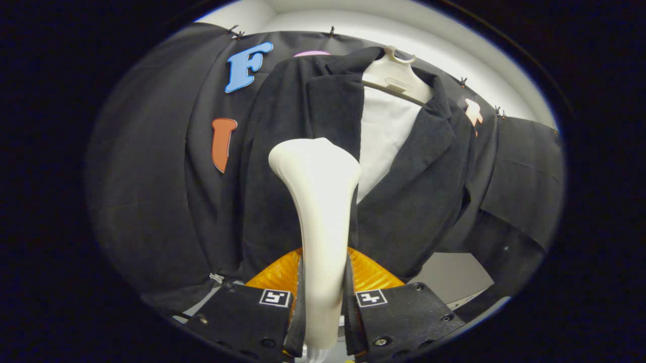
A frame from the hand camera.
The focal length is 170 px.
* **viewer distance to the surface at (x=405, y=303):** 53 mm
